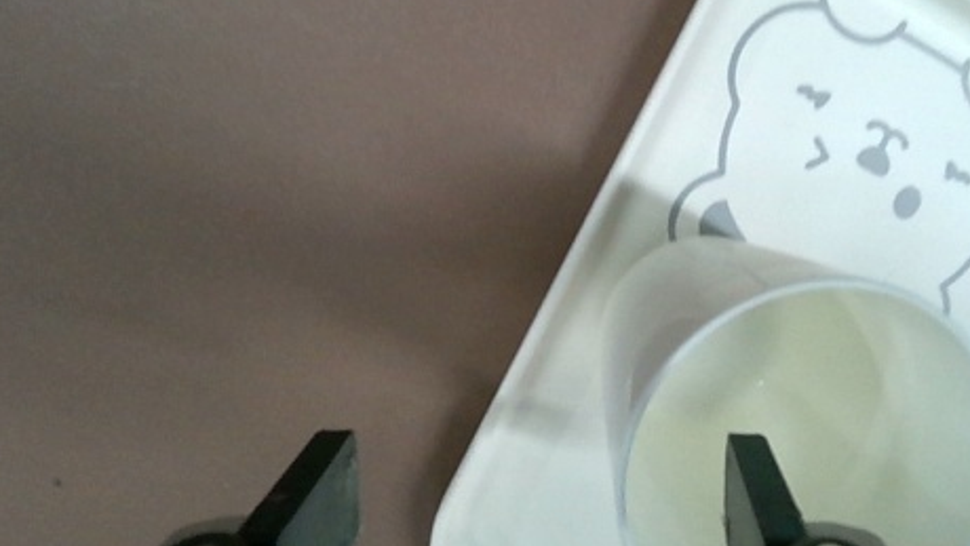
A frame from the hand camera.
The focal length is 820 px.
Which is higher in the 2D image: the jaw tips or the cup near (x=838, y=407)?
The cup near (x=838, y=407)
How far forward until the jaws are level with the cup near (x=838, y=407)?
~0.042 m
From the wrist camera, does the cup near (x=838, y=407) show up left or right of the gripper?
Right
